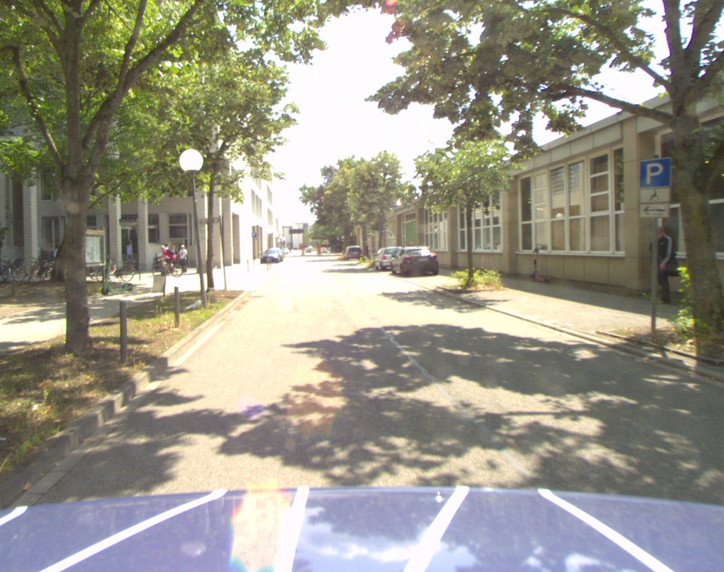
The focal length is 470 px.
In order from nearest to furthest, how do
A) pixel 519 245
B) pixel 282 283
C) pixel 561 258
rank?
pixel 561 258 → pixel 519 245 → pixel 282 283

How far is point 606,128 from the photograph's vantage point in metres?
13.6

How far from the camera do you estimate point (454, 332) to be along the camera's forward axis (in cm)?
939

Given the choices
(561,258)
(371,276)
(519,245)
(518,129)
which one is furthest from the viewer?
(371,276)

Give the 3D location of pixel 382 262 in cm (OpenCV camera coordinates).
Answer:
(108, -150, 2916)

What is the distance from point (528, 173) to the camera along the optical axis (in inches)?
722

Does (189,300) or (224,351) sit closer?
(224,351)

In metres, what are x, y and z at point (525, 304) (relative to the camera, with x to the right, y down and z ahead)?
(4.13, 0.45, 12.97)

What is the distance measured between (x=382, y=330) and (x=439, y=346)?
1.73 m

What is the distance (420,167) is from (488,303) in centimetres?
622

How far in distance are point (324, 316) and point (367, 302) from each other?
2.72 meters

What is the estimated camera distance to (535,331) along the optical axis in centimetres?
963

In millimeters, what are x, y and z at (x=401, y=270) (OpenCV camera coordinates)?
(1817, -850, 24315)

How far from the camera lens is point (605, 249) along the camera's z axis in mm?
15265

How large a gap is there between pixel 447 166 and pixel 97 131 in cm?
1102

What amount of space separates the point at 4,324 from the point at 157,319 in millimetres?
3215

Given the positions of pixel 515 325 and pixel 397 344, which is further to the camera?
pixel 515 325

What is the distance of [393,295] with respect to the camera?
16.2 m

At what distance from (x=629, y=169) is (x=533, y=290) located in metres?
4.64

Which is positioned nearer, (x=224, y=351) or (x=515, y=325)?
(x=224, y=351)

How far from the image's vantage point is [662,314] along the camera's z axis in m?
11.0

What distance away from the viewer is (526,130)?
9.60 metres

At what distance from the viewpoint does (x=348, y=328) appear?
32.2ft
